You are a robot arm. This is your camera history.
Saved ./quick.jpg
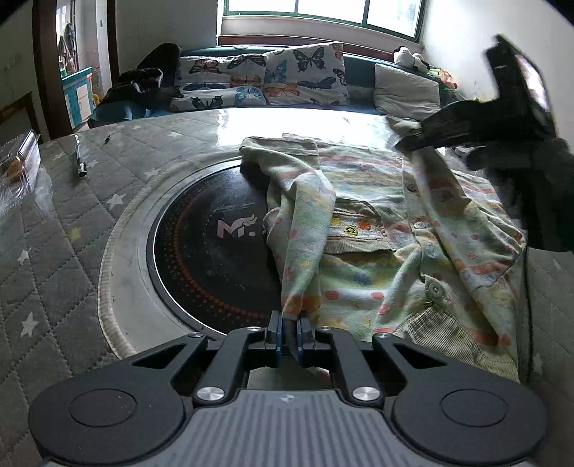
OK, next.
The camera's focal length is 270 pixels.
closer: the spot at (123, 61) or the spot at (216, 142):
The spot at (216, 142).
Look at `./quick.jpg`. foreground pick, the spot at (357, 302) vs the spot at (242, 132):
The spot at (357, 302).
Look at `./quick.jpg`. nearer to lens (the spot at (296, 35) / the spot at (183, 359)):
The spot at (183, 359).
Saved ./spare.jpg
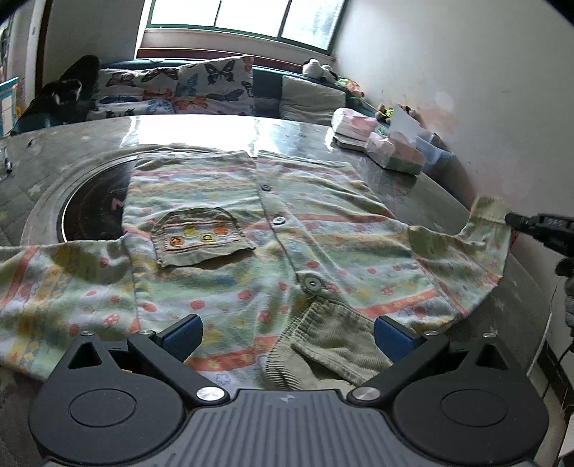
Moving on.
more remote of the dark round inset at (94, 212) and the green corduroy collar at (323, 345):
The dark round inset.
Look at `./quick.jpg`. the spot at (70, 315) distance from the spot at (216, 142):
28.8 cm.
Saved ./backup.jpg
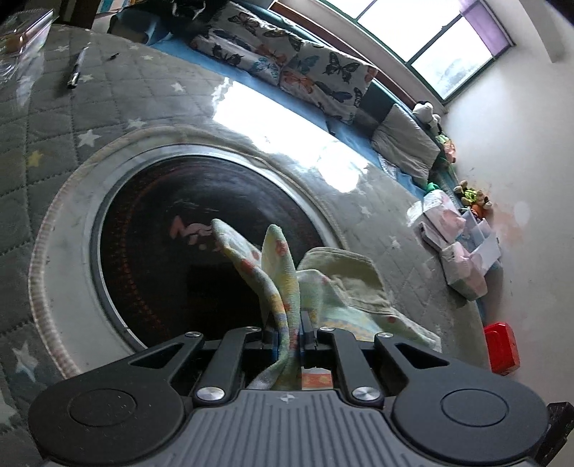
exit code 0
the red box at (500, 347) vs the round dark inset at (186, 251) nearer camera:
The round dark inset.
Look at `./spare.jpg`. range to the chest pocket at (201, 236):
22.9 cm.
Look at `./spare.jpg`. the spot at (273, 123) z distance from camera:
56.1 cm.
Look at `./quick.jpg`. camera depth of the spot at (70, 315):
14.9 cm.
